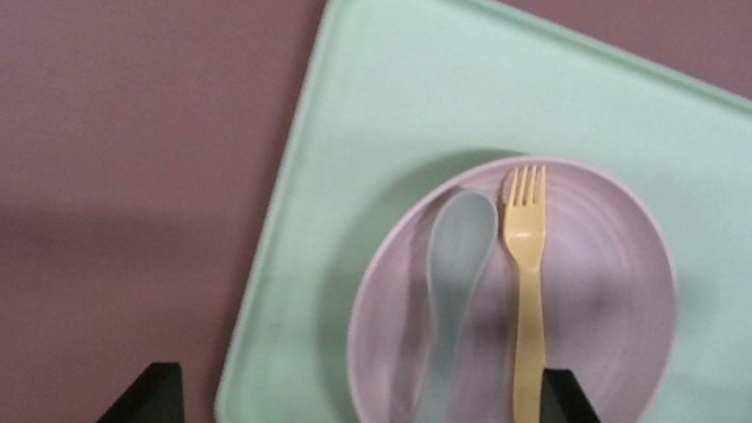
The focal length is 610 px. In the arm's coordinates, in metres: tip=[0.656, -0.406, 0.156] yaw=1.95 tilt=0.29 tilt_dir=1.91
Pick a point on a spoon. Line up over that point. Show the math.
Spoon: pixel (464, 234)
Where the gripper would land: (294, 264)
Error right in the picture: about 0.087 m
Error up in the picture: about 0.011 m
Picture right, in the arm's axes = (cos(yaw), sin(yaw)) = (cos(1.95), sin(1.95)) = (-0.370, 0.929)
Picture up, in the arm's axes = (-sin(yaw), cos(yaw)) = (-0.929, -0.370)
Move = error right * picture right + error up * picture up = 0.087 * (-0.370, 0.929) + 0.011 * (-0.929, -0.370) = (-0.042, 0.077) m
Target = tip + move = (0.656, -0.406) + (-0.042, 0.077) = (0.614, -0.329) m
Length of the move = sqrt((-0.042)^2 + 0.077^2) = 0.088 m
Lined up before moving (within 0.02 m)? 0.088 >= 0.02, so no
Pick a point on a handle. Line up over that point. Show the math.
Handle: pixel (530, 344)
Where the gripper would land: (294, 264)
Error right in the picture: about 0.129 m
Error up in the picture: about -0.056 m
Picture right, in the arm's axes = (cos(yaw), sin(yaw)) = (cos(1.95), sin(1.95)) = (-0.370, 0.929)
Picture up, in the arm's axes = (-sin(yaw), cos(yaw)) = (-0.929, -0.370)
Move = error right * picture right + error up * picture up = 0.129 * (-0.370, 0.929) + (-0.056) * (-0.929, -0.370) = (0.004, 0.141) m
Target = tip + move = (0.656, -0.406) + (0.004, 0.141) = (0.660, -0.265) m
Length of the move = sqrt(0.004^2 + 0.141^2) = 0.141 m
Lined up before moving (within 0.02 m)? 0.141 >= 0.02, so no
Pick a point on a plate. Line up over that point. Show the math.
Plate: pixel (607, 265)
Where the gripper would land: (294, 264)
Error right in the picture: about 0.182 m
Error up in the picture: about -0.016 m
Picture right, in the arm's axes = (cos(yaw), sin(yaw)) = (cos(1.95), sin(1.95)) = (-0.370, 0.929)
Picture up, in the arm's axes = (-sin(yaw), cos(yaw)) = (-0.929, -0.370)
Move = error right * picture right + error up * picture up = 0.182 * (-0.370, 0.929) + (-0.016) * (-0.929, -0.370) = (-0.052, 0.175) m
Target = tip + move = (0.656, -0.406) + (-0.052, 0.175) = (0.604, -0.231) m
Length of the move = sqrt((-0.052)^2 + 0.175^2) = 0.183 m
Lined up before moving (within 0.02 m)? 0.183 >= 0.02, so no
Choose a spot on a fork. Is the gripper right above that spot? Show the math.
Fork: pixel (524, 228)
Where the gripper would land: (294, 264)
Error right in the picture: about 0.123 m
Error up in the picture: about 0.012 m
Picture right, in the arm's axes = (cos(yaw), sin(yaw)) = (cos(1.95), sin(1.95)) = (-0.370, 0.929)
Picture up, in the arm's axes = (-sin(yaw), cos(yaw)) = (-0.929, -0.370)
Move = error right * picture right + error up * picture up = 0.123 * (-0.370, 0.929) + 0.012 * (-0.929, -0.370) = (-0.057, 0.110) m
Target = tip + move = (0.656, -0.406) + (-0.057, 0.110) = (0.599, -0.296) m
Length of the move = sqrt((-0.057)^2 + 0.110^2) = 0.124 m
Lined up (within 0.02 m)? 0.124 >= 0.02, so no
